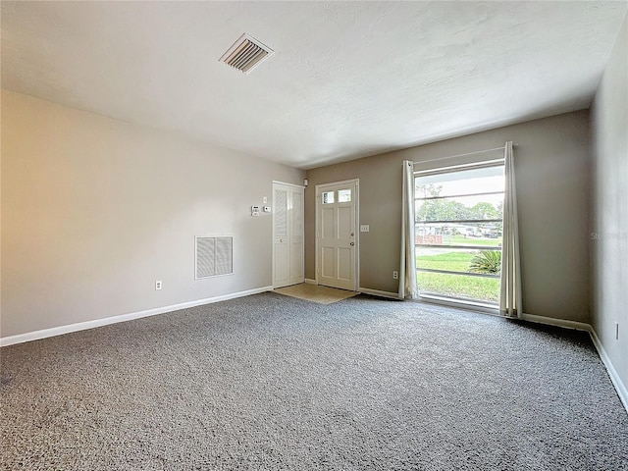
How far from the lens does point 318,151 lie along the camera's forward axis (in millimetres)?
4926

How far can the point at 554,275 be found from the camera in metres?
3.42

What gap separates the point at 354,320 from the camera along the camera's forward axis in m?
3.64

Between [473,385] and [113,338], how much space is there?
11.6 feet

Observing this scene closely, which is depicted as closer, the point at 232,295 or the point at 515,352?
the point at 515,352

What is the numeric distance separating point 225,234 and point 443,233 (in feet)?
12.1

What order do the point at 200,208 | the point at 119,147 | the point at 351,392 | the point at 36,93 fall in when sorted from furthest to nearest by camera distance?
the point at 200,208 > the point at 119,147 > the point at 36,93 > the point at 351,392

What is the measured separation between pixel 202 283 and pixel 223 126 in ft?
8.00

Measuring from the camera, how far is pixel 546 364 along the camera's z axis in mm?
2400

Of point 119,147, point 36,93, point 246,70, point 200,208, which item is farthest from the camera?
point 200,208

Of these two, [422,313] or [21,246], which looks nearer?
[21,246]

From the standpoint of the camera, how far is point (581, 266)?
325 cm

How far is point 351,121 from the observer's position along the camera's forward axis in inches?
141

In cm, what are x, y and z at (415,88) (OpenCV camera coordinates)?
(103, -149, 277)

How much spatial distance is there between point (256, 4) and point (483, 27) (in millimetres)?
1591

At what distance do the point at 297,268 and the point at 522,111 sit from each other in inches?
182

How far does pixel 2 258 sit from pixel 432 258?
18.4ft

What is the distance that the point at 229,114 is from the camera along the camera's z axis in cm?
338

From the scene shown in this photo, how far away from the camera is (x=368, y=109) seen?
10.6 feet

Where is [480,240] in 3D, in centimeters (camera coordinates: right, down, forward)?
(255, 8, 419)

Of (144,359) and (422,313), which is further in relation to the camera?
(422,313)

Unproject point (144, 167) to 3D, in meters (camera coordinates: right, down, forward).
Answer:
(-2.36, -0.95, 3.81)

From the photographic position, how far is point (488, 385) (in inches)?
81.9
